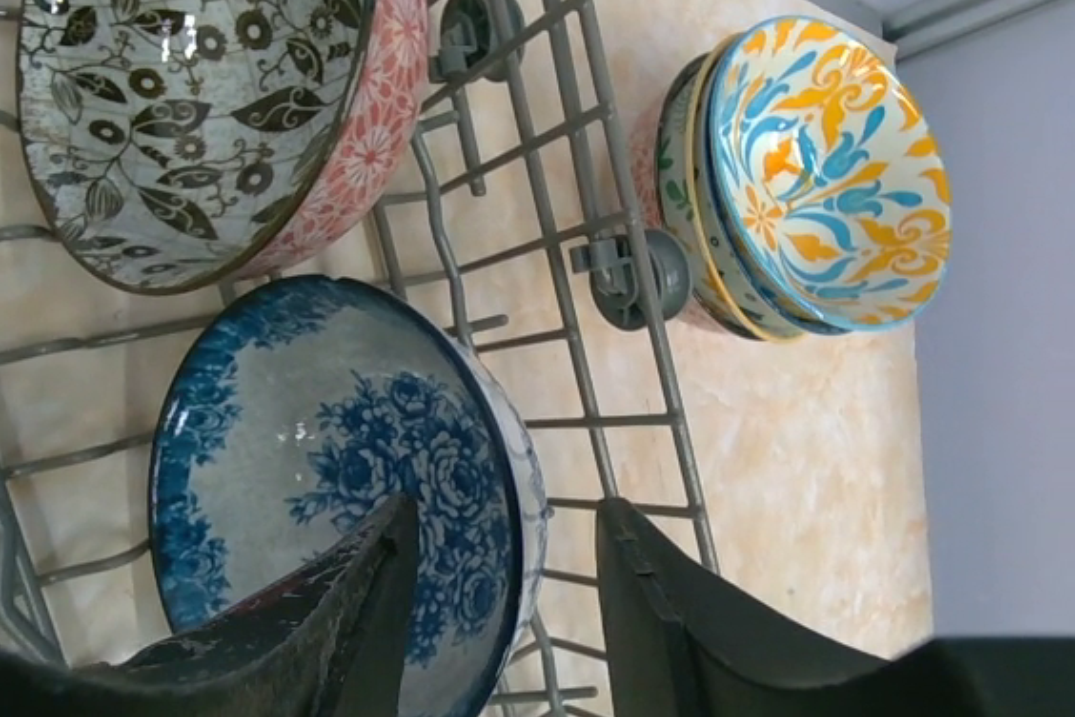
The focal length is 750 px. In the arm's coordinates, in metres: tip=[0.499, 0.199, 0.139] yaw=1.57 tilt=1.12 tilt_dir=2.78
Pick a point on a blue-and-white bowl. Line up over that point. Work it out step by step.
Blue-and-white bowl: at (321, 401)
Spot straight below the gripper: (507, 508)
Offset right in the picture: about -0.005 m
Offset up in the picture: about 0.030 m
Picture right, in the arm's axes = (cos(yaw), sin(yaw)) = (cos(1.57), sin(1.57)) = (0.001, 1.000)
Picture up, in the arm's axes = (-sin(yaw), cos(yaw)) = (-1.000, 0.001)
Move = offset right * picture right + offset up * picture up = -0.005 * (0.001, 1.000) + 0.030 * (-1.000, 0.001) = (-0.030, -0.005) m
New position = tip + move = (0.499, 0.199) + (-0.030, -0.005) = (0.469, 0.194) m
Length of the move = sqrt((-0.030)^2 + (-0.005)^2) = 0.030 m
Lined up before moving (within 0.02 m)? 0.030 >= 0.02, so no
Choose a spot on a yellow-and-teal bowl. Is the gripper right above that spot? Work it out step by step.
Yellow-and-teal bowl: at (828, 170)
Spot straight below the gripper: (507, 508)
Offset right in the picture: about 0.199 m
Offset up in the picture: about 0.144 m
Picture right, in the arm's axes = (cos(yaw), sin(yaw)) = (cos(1.57), sin(1.57)) = (0.001, 1.000)
Picture up, in the arm's axes = (-sin(yaw), cos(yaw)) = (-1.000, 0.001)
Move = offset right * picture right + offset up * picture up = 0.199 * (0.001, 1.000) + 0.144 * (-1.000, 0.001) = (-0.144, 0.199) m
New position = tip + move = (0.499, 0.199) + (-0.144, 0.199) = (0.355, 0.398) m
Length of the move = sqrt((-0.144)^2 + 0.199^2) = 0.246 m
Lined up (within 0.02 m)? 0.246 >= 0.02, so no
